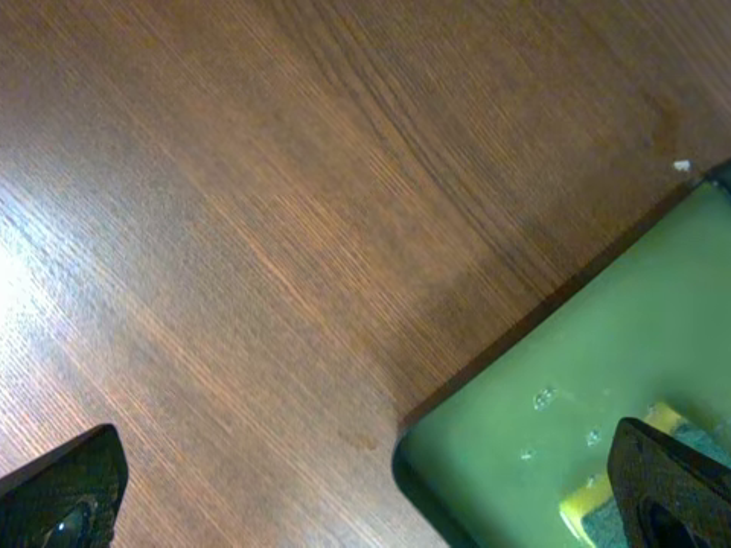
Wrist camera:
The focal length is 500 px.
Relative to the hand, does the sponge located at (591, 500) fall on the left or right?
Right

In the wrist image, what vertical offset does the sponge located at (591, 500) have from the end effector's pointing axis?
Down: 18 cm

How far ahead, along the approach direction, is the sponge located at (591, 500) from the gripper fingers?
Approximately 13 cm

